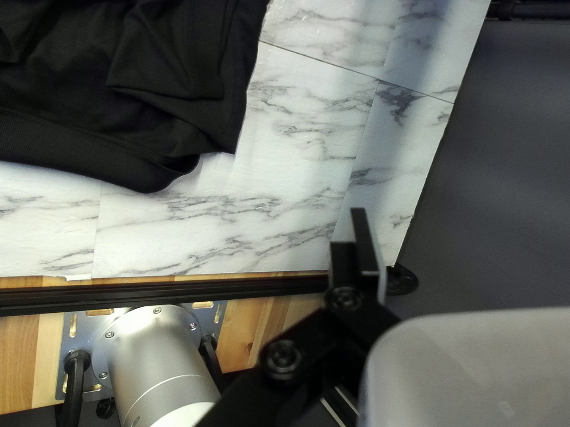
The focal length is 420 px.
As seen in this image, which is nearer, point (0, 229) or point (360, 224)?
point (360, 224)

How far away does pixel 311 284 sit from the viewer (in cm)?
60.7

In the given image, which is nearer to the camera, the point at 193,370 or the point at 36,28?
the point at 36,28

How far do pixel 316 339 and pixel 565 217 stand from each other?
528mm

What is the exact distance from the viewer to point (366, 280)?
106 millimetres

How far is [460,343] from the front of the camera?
69 millimetres

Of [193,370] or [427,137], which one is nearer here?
[193,370]

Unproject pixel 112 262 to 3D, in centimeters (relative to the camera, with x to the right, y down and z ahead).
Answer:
(-18.3, 5.3, 45.9)

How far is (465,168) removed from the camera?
0.622 metres

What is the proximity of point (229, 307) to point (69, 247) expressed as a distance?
0.212 metres

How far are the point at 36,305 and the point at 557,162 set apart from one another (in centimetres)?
61.6

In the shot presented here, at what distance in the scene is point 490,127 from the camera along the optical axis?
23.14 inches

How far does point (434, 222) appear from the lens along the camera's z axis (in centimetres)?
66.7

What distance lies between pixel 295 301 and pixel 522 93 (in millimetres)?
433

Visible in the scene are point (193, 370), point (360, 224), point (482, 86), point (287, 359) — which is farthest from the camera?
point (482, 86)

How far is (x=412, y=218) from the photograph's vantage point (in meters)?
0.673

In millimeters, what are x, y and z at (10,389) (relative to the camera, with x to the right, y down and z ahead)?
(-291, 188, 465)

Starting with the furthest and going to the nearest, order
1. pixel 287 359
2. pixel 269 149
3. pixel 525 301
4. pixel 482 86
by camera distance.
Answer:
1. pixel 482 86
2. pixel 525 301
3. pixel 269 149
4. pixel 287 359

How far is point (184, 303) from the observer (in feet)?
1.694

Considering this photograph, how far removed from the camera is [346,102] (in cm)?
52.0

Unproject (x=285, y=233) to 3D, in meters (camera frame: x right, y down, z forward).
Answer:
(0.001, 0.027, 0.557)

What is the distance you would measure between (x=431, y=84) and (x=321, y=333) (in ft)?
1.837
